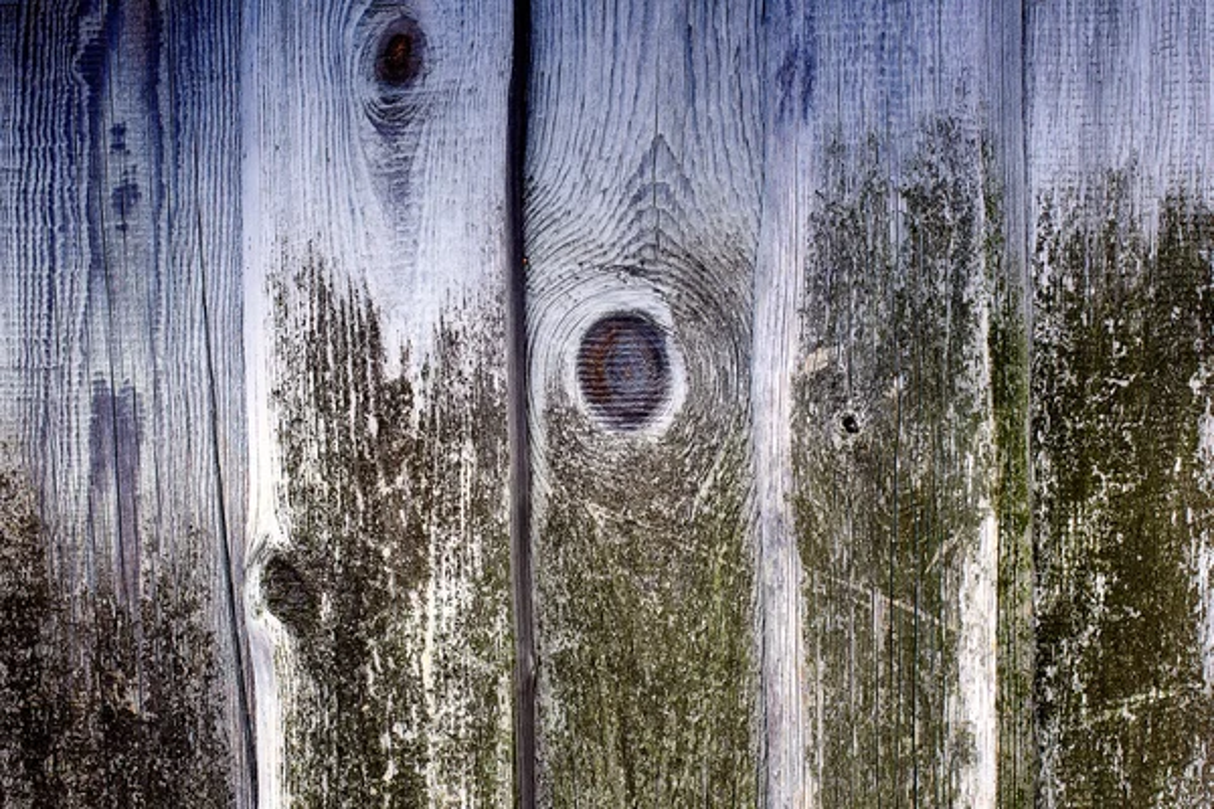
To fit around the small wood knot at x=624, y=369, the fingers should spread 3.6 cm.
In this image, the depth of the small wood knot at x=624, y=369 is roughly 58.9 cm.
